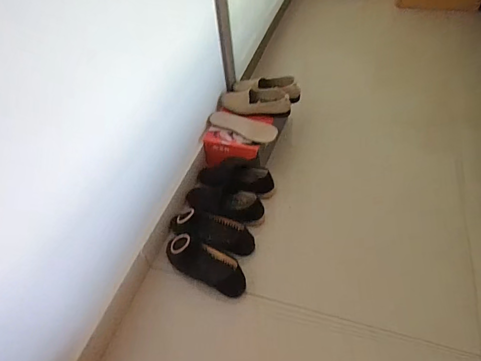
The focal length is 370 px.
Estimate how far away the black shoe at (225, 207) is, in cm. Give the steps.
Edge pixels: (188, 191), (264, 215)
True size parallel to the image plane ≈ 23.0 cm
Apparent size = √((264 − 188)² + (215 − 191)²) = 80 px
Depth = focal length × true size / apparent size = 370 × 23.0 / 80 = 106.4 cm
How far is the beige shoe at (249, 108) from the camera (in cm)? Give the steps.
Edge pixels: (219, 103), (291, 103)
True size parallel to the image plane ≈ 23.5 cm
Apparent size = 291 − 219 = 72 px
Depth = focal length × true size / apparent size = 370 × 23.5 / 72 = 120.8 cm
